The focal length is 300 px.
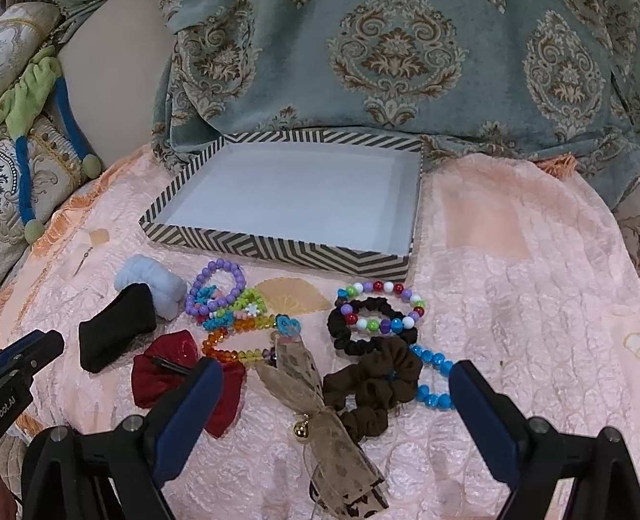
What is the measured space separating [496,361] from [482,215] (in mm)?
186

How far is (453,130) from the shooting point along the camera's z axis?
39.5cm

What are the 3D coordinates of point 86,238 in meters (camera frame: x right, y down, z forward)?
(-0.409, -0.045, 0.399)

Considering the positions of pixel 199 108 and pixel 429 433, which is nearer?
pixel 429 433

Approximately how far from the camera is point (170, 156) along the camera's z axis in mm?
498

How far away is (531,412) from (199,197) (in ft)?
1.516

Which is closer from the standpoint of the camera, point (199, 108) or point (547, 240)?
point (547, 240)

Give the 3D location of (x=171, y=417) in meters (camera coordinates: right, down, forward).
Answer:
(-0.043, 0.044, 0.069)

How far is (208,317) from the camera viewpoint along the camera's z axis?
25.5cm

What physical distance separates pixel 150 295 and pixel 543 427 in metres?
0.289

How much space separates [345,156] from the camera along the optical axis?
1.360ft

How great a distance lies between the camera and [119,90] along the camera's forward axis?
527mm

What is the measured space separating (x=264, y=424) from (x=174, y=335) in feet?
0.366

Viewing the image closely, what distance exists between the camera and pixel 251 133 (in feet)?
1.500

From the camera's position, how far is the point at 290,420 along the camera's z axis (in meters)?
0.183

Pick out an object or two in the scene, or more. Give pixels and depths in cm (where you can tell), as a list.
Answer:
- brown scrunchie [371,389]: 17.5 cm
- teal patterned blanket [395,45]: 36.0 cm
- multicolour bead bracelet [386,304]
- striped box [260,246]: 27.9 cm
- blue bead bracelet [431,374]
- black scrunchie [352,347]: 21.2 cm

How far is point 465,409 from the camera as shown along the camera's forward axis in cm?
8.6
